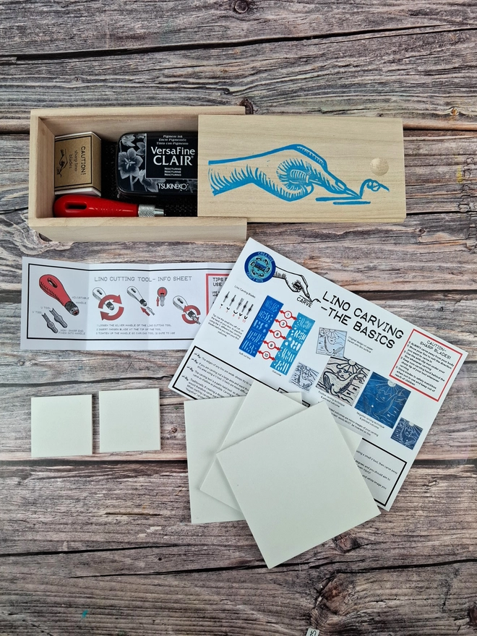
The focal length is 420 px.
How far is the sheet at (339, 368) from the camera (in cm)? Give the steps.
Edge pixels: (207, 313), (429, 430)
Actual size ≈ 21.3 cm
Size in pixels = √((429 - 207)² + (430 - 313)²) = 251 px
Depth = focal length × actual size / size in pixels = 420 × 21.3 / 251 = 35.6 cm
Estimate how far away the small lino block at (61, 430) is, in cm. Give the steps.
Edge pixels: (61, 396), (61, 457)
Actual size ≈ 5.2 cm
Size in pixels = 457 - 396 = 61 px
Depth = focal length × actual size / size in pixels = 420 × 5.2 / 61 = 35.8 cm
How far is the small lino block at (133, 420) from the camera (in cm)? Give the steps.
Edge pixels: (129, 389), (129, 451)
Actual size ≈ 5.2 cm
Size in pixels = 451 - 389 = 62 px
Depth = focal length × actual size / size in pixels = 420 × 5.2 / 62 = 35.2 cm
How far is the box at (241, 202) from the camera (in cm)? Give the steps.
Edge pixels: (28, 174), (405, 174)
Actual size ≈ 31.5 cm
Size in pixels = 405 - 28 = 377 px
Depth = focal length × actual size / size in pixels = 420 × 31.5 / 377 = 35.1 cm
